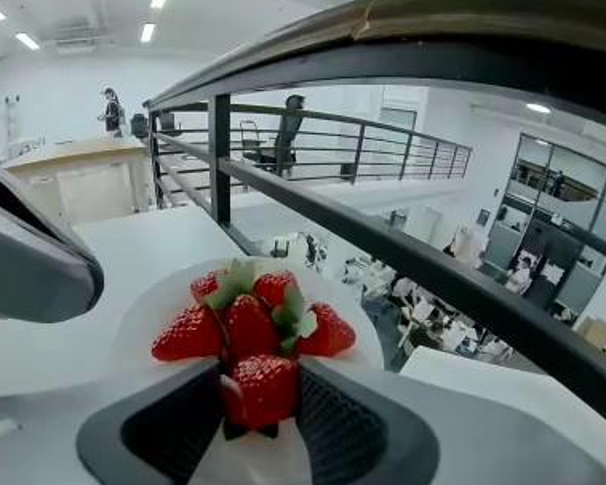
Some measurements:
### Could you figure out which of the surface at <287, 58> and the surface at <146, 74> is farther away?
the surface at <146, 74>

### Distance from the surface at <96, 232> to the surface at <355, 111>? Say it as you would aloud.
five hundred eighty-six centimetres

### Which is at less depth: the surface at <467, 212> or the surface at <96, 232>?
the surface at <96, 232>

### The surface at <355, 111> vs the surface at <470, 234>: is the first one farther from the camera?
no

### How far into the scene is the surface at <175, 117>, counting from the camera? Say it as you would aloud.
five hundred ninety-five centimetres

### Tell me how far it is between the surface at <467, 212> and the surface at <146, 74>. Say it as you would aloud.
nine hundred ninety-seven centimetres

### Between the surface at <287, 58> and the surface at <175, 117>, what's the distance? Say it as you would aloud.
seven hundred fifty-eight centimetres

